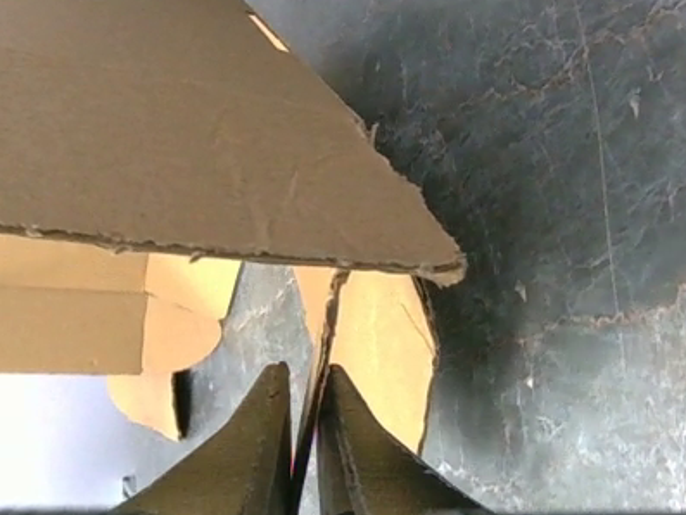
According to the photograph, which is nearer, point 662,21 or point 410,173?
point 662,21

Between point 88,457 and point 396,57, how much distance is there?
775mm

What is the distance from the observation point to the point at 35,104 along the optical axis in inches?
5.93

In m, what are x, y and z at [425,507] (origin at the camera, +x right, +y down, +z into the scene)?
(0.009, 0.027, 0.078)

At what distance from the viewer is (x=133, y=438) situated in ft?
2.854

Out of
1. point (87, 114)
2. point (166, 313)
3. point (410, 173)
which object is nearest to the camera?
point (87, 114)

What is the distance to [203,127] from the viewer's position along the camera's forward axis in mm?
166

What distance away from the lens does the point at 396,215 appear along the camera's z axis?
0.156 m

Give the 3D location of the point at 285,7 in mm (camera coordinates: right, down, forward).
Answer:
(-27, -114, 348)

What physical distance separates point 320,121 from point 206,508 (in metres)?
0.130

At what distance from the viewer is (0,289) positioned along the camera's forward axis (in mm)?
447

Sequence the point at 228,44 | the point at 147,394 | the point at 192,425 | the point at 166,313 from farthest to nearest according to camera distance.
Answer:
1. the point at 147,394
2. the point at 192,425
3. the point at 166,313
4. the point at 228,44

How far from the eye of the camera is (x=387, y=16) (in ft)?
0.859

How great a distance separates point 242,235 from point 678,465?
103mm

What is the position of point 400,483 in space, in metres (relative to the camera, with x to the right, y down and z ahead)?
(0.006, 0.026, 0.085)

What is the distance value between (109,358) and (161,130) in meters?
0.351

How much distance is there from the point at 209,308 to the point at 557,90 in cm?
31.7

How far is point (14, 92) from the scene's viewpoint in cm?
15.2

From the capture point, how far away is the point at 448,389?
236mm

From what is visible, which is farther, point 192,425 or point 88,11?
point 192,425

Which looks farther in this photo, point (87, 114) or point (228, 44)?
point (228, 44)

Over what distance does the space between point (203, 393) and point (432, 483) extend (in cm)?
44.8

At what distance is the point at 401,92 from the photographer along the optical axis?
255mm
